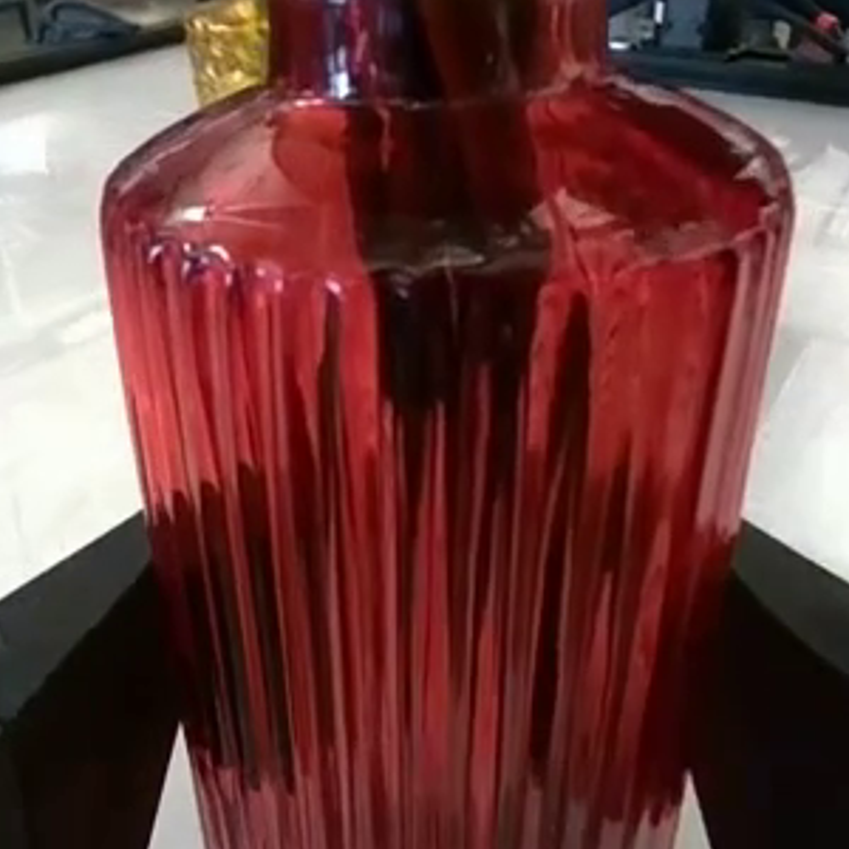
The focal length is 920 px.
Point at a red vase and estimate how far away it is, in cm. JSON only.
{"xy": [445, 369], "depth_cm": 6.2}
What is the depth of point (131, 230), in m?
0.07
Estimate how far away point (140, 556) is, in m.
0.09
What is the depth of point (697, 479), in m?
0.07
